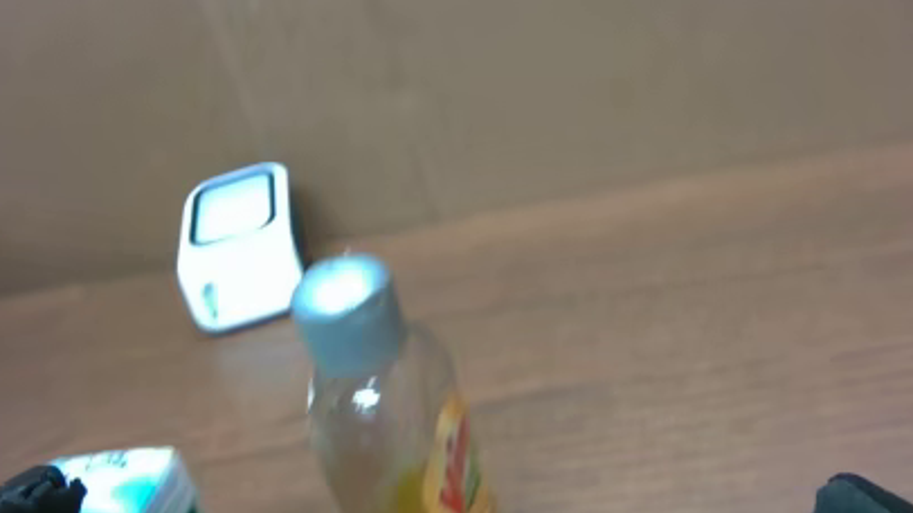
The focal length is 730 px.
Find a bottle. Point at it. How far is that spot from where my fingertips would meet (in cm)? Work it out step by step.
Where the fingertips would meet: pixel (462, 508), depth ≈ 9.5 cm
Bottle: pixel (392, 442), depth ≈ 22.1 cm
Ahead = object depth - fingertip depth = 22.1 - 9.5 = 12.6 cm
Right of the fingertips ≈ -2.1 cm
Down from the fingertips ≈ 2.6 cm
Total distance = √(ahead² + right² + down²) = √(12.6² + (-2.1)² + 2.6²) = 13.0 cm
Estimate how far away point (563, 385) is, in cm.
40.5
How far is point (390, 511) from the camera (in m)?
0.227
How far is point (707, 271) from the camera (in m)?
0.471
